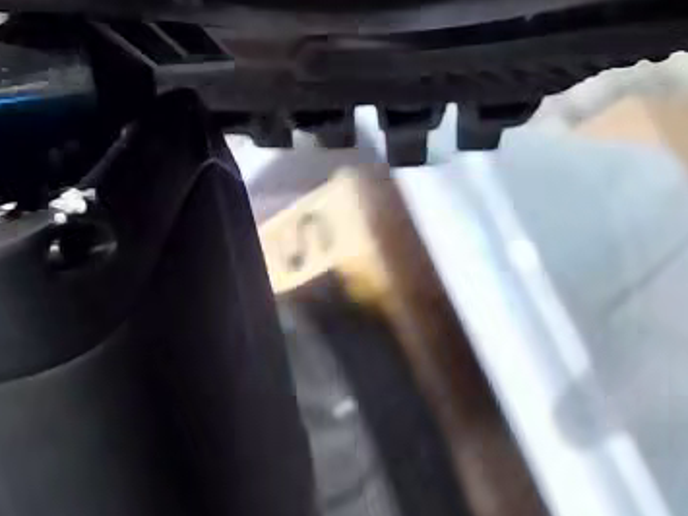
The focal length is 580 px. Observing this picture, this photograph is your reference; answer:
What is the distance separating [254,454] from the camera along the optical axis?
0.07 metres

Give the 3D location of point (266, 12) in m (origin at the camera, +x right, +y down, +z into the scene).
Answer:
(-0.007, -0.024, 0.054)

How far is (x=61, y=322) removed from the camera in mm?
49

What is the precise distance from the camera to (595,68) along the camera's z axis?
76 millimetres

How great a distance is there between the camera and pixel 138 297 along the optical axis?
5.3 cm

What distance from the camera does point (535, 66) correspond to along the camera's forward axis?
7.4 cm

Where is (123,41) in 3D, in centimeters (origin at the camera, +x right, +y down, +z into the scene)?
(-2.5, -2.4, 6.1)

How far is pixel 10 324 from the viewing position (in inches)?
1.88

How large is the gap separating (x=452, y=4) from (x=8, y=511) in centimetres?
6.3

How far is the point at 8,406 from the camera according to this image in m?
0.05

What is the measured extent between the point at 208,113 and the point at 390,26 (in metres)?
0.03

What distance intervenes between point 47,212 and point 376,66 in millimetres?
42

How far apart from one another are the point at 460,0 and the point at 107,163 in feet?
0.12

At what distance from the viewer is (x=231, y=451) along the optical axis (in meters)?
0.07

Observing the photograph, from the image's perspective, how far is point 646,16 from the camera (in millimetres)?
64

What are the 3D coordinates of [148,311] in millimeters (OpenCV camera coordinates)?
(-18, 5, 55)

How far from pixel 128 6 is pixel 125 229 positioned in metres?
0.02

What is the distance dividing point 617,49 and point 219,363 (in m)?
0.06
